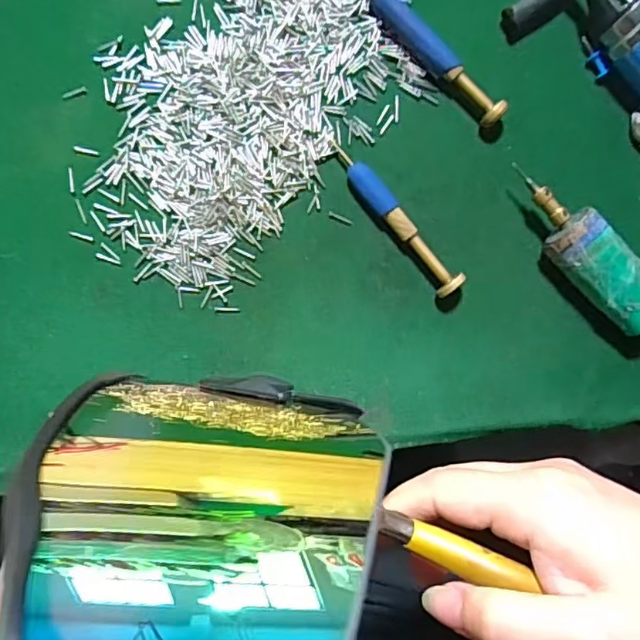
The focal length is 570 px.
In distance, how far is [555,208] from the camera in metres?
0.293

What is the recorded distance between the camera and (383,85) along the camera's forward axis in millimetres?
302

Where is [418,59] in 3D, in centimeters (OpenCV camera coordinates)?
(5.0, -13.2, 30.5)

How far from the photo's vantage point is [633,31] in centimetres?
29.8

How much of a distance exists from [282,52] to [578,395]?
23.2 centimetres

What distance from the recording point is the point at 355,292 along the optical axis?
0.292 m

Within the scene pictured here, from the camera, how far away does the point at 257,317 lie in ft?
0.926

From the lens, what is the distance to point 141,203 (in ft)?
0.910

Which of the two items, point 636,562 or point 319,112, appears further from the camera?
point 319,112

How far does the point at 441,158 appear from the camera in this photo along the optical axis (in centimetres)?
30.7

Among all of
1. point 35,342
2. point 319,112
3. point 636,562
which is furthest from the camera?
point 319,112

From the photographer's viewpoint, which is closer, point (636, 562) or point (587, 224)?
point (636, 562)

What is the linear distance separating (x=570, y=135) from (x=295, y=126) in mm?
145

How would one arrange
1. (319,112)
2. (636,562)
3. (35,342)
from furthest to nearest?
(319,112)
(35,342)
(636,562)

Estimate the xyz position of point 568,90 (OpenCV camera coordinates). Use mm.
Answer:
(130, -120, 320)

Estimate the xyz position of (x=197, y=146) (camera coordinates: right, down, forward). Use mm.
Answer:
(-60, -84, 283)

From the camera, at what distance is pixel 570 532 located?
172mm

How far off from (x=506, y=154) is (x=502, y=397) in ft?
0.416

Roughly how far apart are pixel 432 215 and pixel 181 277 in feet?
0.436

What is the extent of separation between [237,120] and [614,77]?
0.651 ft

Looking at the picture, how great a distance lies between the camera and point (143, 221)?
277 mm

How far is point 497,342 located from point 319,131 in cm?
14.1
